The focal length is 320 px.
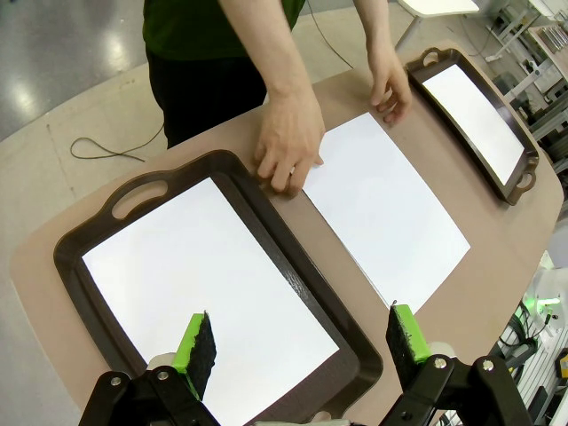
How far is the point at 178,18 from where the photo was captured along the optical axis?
450mm

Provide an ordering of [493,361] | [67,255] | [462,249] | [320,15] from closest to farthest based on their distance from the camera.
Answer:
[493,361] < [67,255] < [462,249] < [320,15]

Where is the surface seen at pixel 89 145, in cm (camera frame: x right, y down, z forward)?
(-90.6, -33.8, 128.5)

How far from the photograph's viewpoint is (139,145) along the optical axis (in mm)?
1348

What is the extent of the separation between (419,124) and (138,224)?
1.782 ft

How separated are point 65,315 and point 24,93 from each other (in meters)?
1.682

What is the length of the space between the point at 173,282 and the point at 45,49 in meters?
1.979

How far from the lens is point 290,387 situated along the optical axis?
1.240ft

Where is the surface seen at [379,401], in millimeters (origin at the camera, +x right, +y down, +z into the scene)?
(140, 269, 403)

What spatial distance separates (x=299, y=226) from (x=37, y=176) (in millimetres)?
1382

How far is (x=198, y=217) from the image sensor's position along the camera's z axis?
0.417m

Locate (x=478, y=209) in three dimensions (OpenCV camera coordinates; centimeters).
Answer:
(39.3, -1.6, 56.6)

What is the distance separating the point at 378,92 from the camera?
19.70 inches

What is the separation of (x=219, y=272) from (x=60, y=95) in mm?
1591

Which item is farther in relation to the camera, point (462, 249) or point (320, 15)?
point (320, 15)

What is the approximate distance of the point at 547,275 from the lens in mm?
698

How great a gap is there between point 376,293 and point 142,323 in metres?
0.328

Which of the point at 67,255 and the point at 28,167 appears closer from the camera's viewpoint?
the point at 67,255

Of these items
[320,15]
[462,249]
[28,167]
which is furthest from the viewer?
[320,15]

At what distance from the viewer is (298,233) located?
1.488 feet

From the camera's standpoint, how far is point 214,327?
0.378 m

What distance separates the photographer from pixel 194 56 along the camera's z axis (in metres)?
0.532
